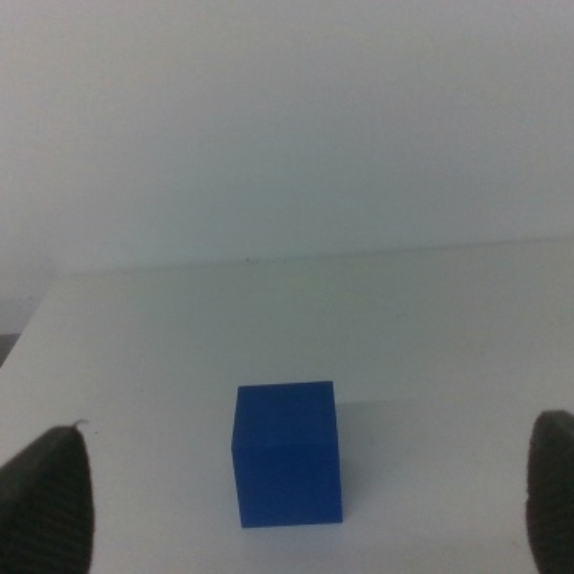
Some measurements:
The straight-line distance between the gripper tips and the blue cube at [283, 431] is 23 cm.
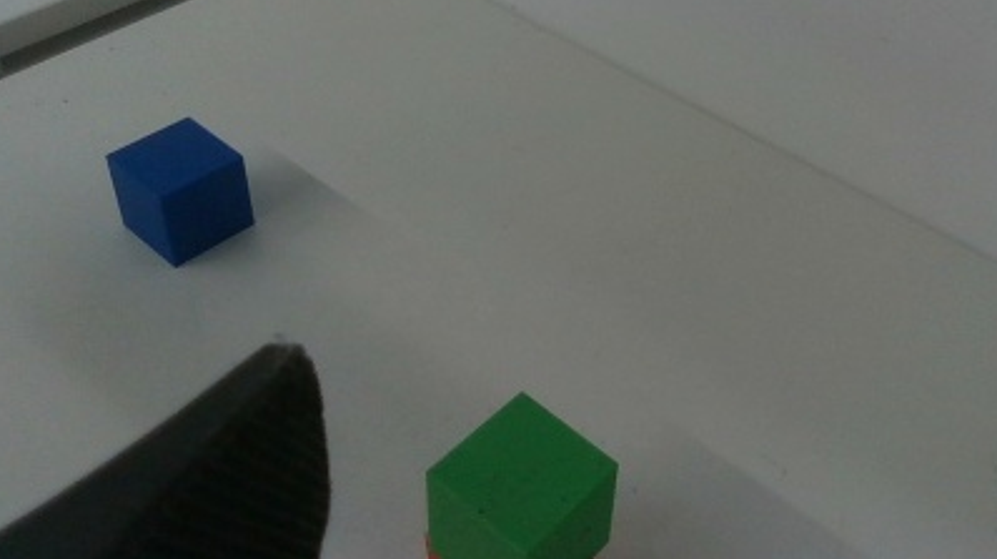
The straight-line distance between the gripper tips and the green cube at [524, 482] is 30 cm.
